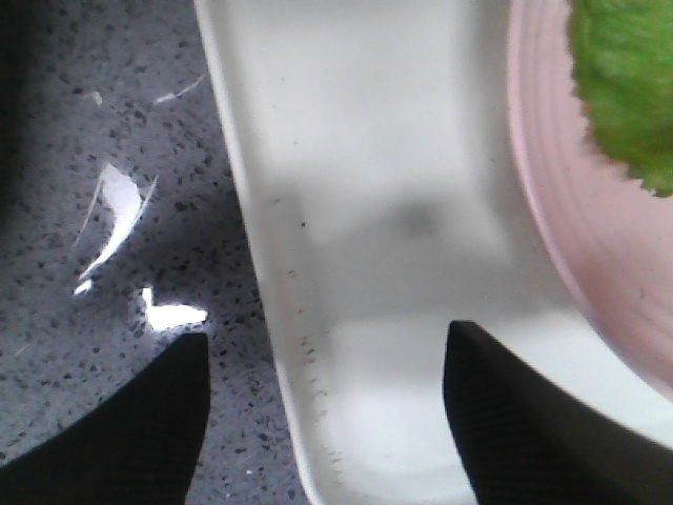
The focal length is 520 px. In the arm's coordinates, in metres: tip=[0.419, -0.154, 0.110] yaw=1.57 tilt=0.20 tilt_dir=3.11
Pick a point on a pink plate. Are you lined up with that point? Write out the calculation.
Pink plate: at (606, 230)
Spot straight below the gripper: (322, 319)
Offset right in the picture ≈ 0.082 m
Offset up in the picture ≈ 0.025 m
Picture right, in the arm's axes = (cos(yaw), sin(yaw)) = (cos(1.57), sin(1.57)) = (0.001, 1.000)
Picture up, in the arm's axes = (-sin(yaw), cos(yaw)) = (-1.000, 0.001)
Move = offset right × picture right + offset up × picture up = 0.082 × (0.001, 1.000) + 0.025 × (-1.000, 0.001) = (-0.025, 0.082) m
Goal = tip + move = (0.419, -0.154) + (-0.025, 0.082) = (0.394, -0.072) m
Distance to move = √((-0.025)² + 0.082²) = 0.086 m
Lined up (within 0.02 m)? 0.086 ≥ 0.02, so no
